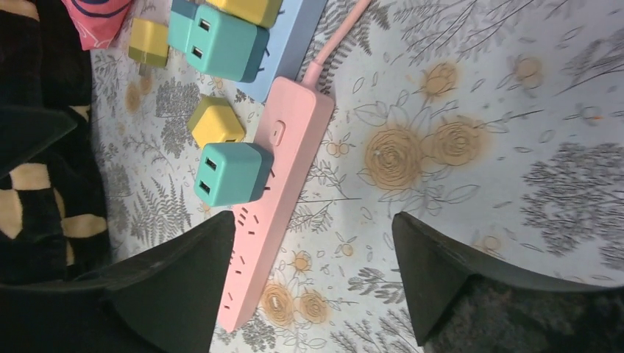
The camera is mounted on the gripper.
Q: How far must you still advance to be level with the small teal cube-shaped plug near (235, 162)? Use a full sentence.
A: The forward offset of the small teal cube-shaped plug near (235, 162) from the gripper's fingertips along the approach axis is 2.4 inches.
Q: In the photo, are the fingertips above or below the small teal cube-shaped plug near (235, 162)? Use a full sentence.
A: In the photo, the fingertips are below the small teal cube-shaped plug near (235, 162).
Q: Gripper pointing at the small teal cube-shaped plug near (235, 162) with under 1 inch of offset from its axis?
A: No.
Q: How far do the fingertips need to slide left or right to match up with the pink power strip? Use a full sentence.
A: Laterally, the pink power strip lies away from the gripper tips by 0.4 inches left.
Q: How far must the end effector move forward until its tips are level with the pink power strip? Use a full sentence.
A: The forward distance from the fingertips along the tool axis to the pink power strip is 3.9 inches.
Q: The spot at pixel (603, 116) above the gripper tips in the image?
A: Yes.
